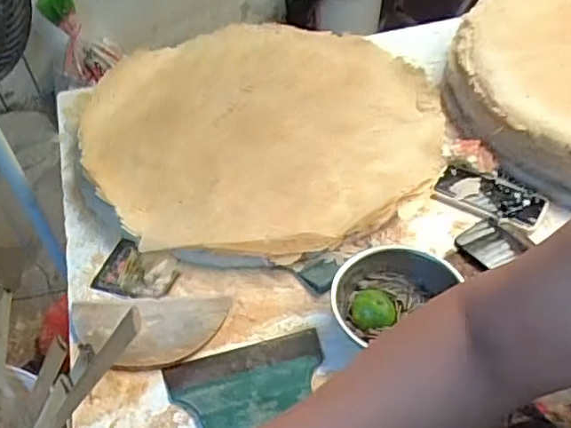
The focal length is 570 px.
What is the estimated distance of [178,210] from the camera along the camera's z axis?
888 mm

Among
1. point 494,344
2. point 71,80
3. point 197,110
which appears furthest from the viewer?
point 71,80

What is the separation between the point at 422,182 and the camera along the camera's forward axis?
88.4 centimetres

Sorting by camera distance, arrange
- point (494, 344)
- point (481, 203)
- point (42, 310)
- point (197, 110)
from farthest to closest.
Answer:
point (42, 310) > point (197, 110) > point (481, 203) > point (494, 344)

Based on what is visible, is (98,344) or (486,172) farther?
(486,172)

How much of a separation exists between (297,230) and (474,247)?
25.0 cm

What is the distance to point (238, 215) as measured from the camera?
848mm

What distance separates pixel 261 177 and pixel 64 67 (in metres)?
1.517

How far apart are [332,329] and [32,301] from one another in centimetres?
119.8

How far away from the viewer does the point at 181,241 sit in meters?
0.816

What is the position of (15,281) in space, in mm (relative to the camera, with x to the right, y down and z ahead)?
(-829, 206, 1734)

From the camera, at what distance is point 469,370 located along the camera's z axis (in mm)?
372

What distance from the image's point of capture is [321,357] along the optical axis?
2.363 ft

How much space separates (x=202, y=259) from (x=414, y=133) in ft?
1.415

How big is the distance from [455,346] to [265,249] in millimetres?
447

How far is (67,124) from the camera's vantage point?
106.5 centimetres

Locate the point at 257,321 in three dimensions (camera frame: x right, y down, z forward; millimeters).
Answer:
(-38, 143, 758)

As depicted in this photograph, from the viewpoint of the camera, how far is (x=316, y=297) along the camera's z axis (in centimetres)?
79.1

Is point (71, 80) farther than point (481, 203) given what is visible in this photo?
Yes

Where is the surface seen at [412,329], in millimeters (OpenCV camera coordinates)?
(87, 79, 389)

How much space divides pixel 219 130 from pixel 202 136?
1.47 inches

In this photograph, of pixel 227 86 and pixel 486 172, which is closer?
pixel 486 172

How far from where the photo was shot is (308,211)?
2.823 ft
